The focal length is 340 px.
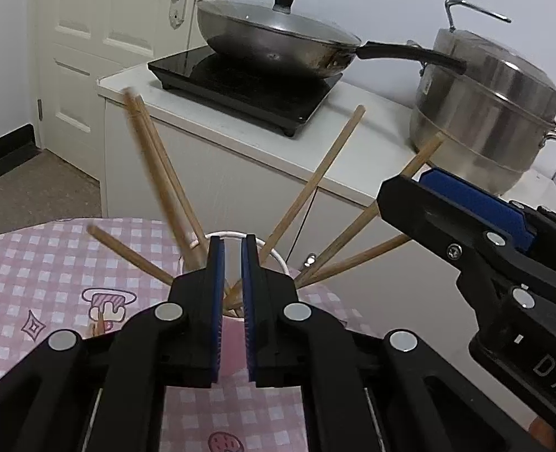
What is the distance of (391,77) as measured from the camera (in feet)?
2.541

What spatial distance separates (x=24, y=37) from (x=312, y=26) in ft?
4.453

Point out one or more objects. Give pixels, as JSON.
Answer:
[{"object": "cup", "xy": [230, 350]}]

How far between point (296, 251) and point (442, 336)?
30.7 centimetres

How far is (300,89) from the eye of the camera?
0.561 metres

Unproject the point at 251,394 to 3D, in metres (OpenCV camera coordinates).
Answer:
(-0.018, 0.150, 0.278)

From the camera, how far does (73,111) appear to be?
3.995ft

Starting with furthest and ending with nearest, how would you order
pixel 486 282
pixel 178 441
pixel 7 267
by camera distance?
1. pixel 7 267
2. pixel 178 441
3. pixel 486 282

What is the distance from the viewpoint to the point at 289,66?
0.508 metres

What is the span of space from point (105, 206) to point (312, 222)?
43.0 centimetres

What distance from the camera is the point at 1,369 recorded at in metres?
0.206

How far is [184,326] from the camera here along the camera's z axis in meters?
0.080

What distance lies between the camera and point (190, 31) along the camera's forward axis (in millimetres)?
857

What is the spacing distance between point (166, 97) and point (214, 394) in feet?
1.440

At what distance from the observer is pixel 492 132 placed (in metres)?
0.459

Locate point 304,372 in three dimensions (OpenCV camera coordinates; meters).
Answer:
(0.007, 0.034, 0.074)

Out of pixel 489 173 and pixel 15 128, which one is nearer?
pixel 489 173

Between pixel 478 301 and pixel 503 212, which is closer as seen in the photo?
pixel 478 301
